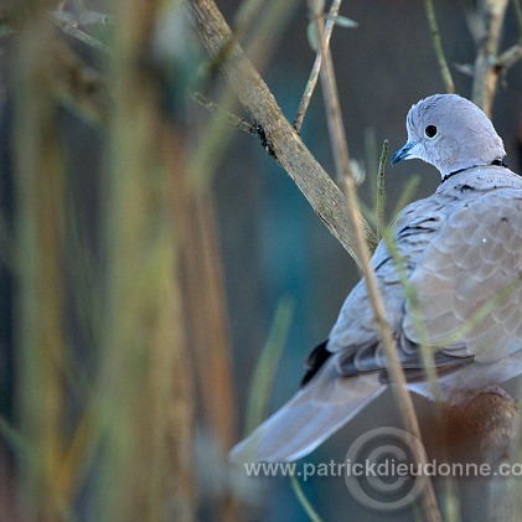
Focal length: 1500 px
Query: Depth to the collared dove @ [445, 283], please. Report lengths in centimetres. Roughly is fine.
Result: 78 cm
